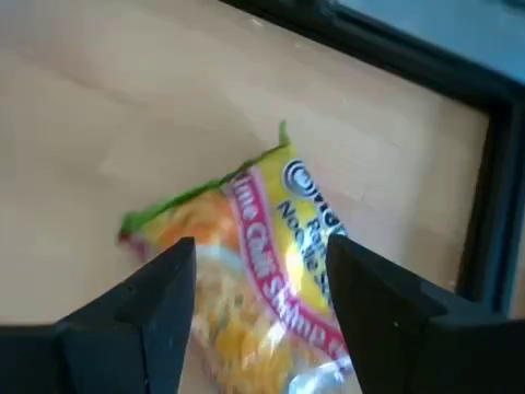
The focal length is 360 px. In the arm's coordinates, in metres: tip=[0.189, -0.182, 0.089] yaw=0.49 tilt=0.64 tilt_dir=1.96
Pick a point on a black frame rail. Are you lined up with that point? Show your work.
Black frame rail: at (489, 143)
Going straight down, the gripper lands at: (239, 272)
Error right in the picture ≈ 0.174 m
Error up in the picture ≈ 0.088 m
Picture right, in the arm's axes = (cos(yaw), sin(yaw)) = (cos(0.49), sin(0.49)) = (0.882, 0.471)
Picture up, in the arm's axes = (-sin(yaw), cos(yaw)) = (-0.471, 0.882)
Move = error right · picture right + error up · picture up = 0.174 · (0.882, 0.471) + 0.088 · (-0.471, 0.882) = (0.112, 0.160) m
Target = tip + move = (0.189, -0.182) + (0.112, 0.160) = (0.301, -0.022) m
Length of the move = √(0.112² + 0.160²) = 0.195 m
Lined up (within 0.02 m)? 0.195 ≥ 0.02, so no
